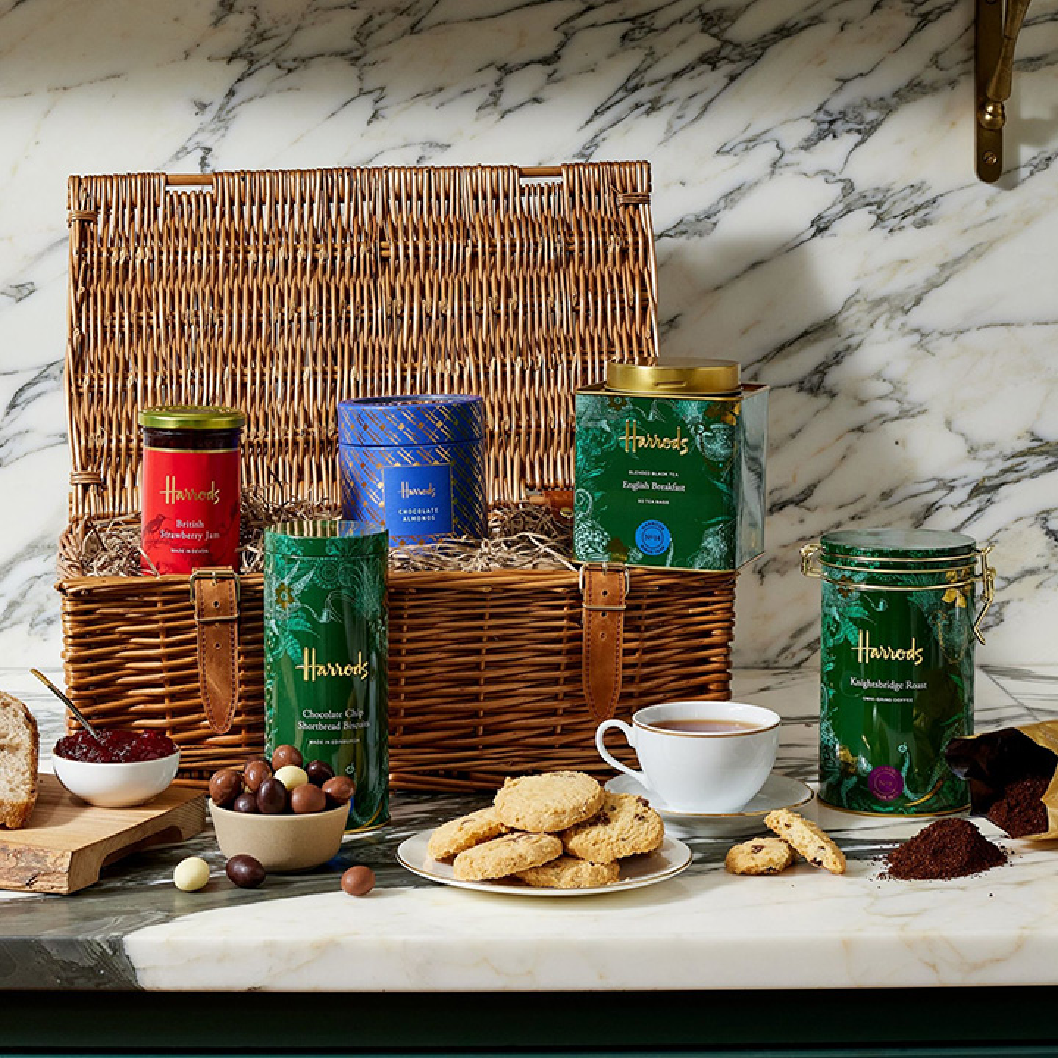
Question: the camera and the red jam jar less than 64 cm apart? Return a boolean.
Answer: False

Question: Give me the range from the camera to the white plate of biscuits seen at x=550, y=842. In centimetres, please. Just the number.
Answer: 119

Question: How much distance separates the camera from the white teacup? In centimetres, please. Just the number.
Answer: 127

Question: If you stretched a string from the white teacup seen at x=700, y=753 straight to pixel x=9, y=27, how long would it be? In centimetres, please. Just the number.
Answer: 82

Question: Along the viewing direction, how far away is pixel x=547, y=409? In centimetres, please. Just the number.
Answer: 161

